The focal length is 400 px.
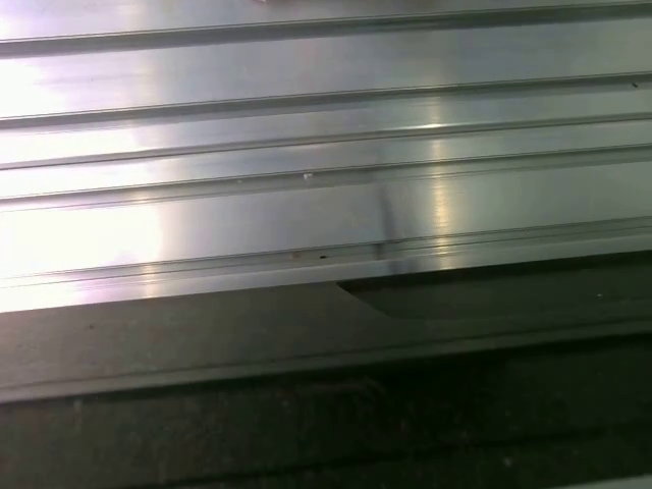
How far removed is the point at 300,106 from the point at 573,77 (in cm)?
15.1

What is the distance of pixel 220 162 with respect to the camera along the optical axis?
0.706ft

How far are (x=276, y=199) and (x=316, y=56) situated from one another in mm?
78

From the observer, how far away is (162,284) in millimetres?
218

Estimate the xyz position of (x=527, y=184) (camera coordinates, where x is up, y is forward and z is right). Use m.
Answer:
(0.037, 0.229, 0.115)

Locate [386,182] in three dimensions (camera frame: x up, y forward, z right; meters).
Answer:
(0.037, 0.225, 0.034)

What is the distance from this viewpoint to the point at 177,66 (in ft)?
0.682

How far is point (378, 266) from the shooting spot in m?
0.227

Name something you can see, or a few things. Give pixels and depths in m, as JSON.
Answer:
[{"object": "ribbed table", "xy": [305, 123], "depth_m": 0.216}]

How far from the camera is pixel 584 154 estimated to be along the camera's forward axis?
23.0 cm

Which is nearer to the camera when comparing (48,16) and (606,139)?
(48,16)

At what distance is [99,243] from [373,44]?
18.3cm

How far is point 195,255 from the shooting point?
222mm

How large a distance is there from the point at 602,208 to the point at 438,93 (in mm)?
118

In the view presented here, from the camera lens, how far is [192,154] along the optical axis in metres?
0.214

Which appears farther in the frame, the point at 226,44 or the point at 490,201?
the point at 490,201

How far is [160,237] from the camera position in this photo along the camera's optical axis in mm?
220
